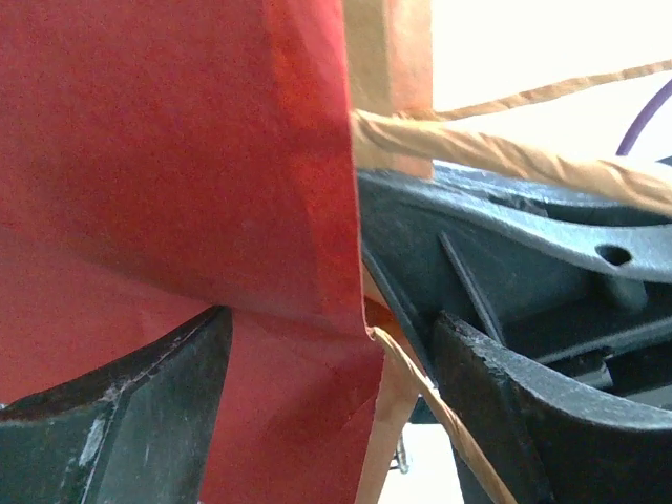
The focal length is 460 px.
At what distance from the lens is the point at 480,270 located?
0.131 metres

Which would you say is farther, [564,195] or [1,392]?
[1,392]

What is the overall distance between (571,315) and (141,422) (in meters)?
0.117

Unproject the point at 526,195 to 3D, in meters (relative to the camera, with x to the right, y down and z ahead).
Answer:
(0.053, -0.016, 0.126)

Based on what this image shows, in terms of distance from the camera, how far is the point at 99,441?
0.068 metres

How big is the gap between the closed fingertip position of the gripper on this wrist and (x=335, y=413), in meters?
0.041

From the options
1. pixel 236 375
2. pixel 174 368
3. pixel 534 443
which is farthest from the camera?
pixel 236 375

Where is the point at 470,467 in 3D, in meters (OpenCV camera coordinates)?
(0.030, 0.048, 0.099)

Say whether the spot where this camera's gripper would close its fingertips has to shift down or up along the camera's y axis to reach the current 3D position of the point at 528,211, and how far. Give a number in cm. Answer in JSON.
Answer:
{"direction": "up", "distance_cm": 3.1}

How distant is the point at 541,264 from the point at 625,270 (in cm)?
2.1

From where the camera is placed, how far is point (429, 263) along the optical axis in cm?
13.0

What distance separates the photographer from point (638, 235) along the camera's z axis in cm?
11.9

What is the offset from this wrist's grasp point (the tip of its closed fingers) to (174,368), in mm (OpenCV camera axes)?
(-33, 5, -51)

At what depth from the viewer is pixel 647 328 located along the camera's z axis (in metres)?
0.123

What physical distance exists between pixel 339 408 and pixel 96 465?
106 mm

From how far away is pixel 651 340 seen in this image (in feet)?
0.419

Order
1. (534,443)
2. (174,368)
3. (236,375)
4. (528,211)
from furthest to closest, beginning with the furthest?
(236,375) → (528,211) → (174,368) → (534,443)

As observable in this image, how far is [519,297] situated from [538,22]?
70.7 centimetres

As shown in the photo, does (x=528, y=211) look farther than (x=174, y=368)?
Yes

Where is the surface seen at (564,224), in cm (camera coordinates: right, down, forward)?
(6.0, -0.7, 12.0)

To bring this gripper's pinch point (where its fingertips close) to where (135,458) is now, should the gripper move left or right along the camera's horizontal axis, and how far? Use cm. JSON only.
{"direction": "left", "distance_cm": 3.3}

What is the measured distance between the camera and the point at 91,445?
0.066 m

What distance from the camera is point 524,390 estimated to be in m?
0.077

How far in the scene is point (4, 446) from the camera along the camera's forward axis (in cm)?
4.9

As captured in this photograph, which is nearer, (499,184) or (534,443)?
(534,443)

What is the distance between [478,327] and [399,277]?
0.030m
